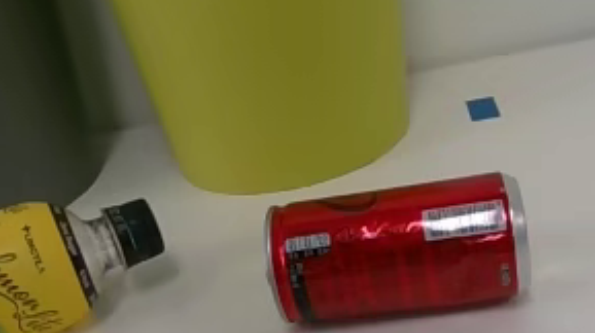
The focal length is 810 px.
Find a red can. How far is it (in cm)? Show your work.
Pixel: (466, 241)
Edges: (267, 271), (526, 232)
Size in pixels = √((526 - 267)² + (271 - 232)²) = 262 px
Real size ≈ 10.5 cm
Depth = focal length · real size / size in pixels = 810 · 10.5 / 262 = 32.5 cm
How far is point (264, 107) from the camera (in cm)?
45.7
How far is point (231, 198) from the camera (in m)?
0.49
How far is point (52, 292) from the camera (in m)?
0.36
